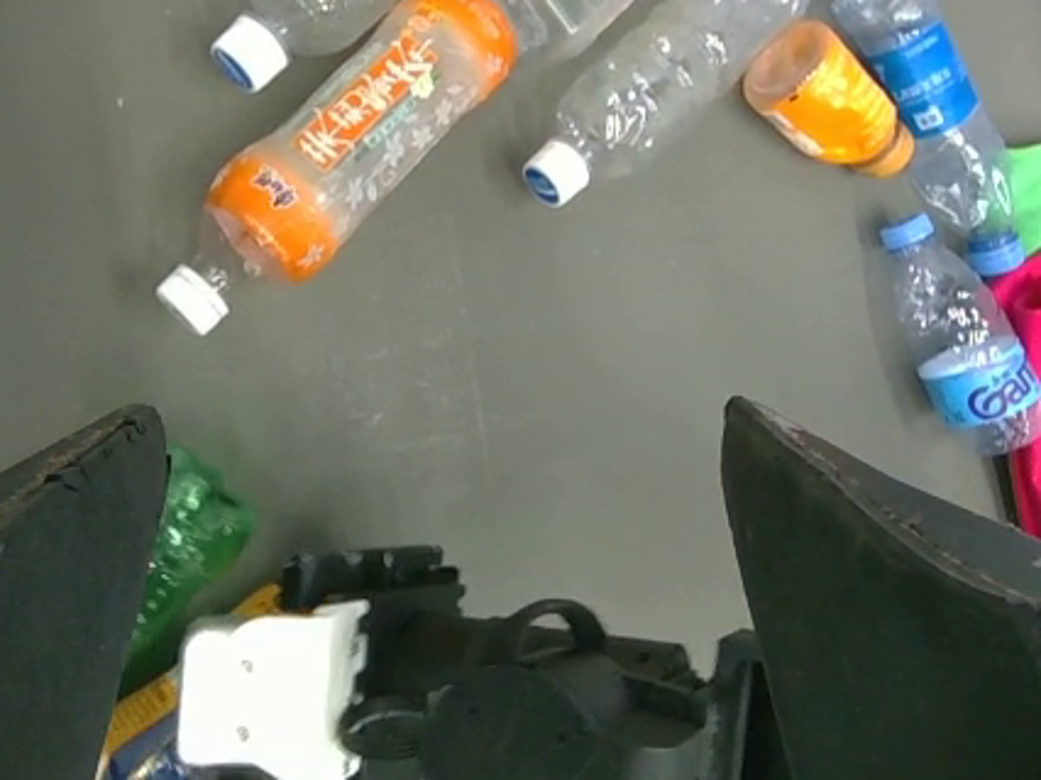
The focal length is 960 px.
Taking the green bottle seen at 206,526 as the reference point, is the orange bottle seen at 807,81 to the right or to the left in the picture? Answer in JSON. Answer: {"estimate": "right"}
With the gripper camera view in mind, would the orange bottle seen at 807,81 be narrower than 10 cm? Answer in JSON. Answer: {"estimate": true}
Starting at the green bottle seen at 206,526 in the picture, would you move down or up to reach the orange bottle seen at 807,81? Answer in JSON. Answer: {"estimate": "up"}
